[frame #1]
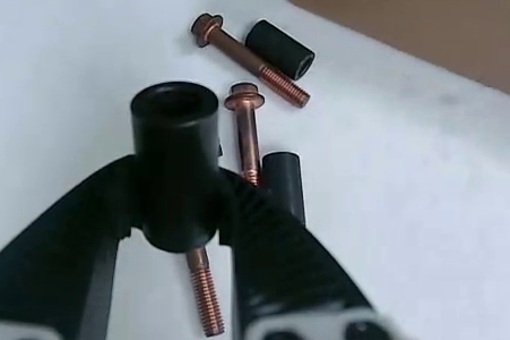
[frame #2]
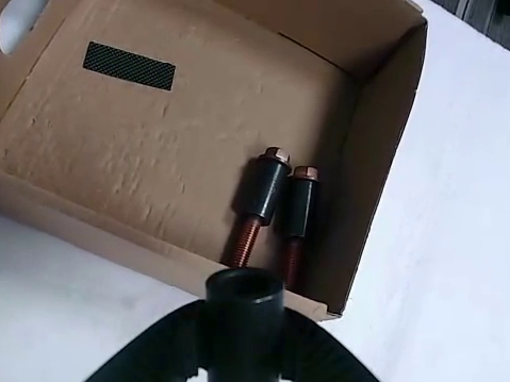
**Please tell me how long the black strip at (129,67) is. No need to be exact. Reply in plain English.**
2 inches or so.

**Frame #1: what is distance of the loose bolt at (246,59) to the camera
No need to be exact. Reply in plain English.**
I'd say 11 inches.

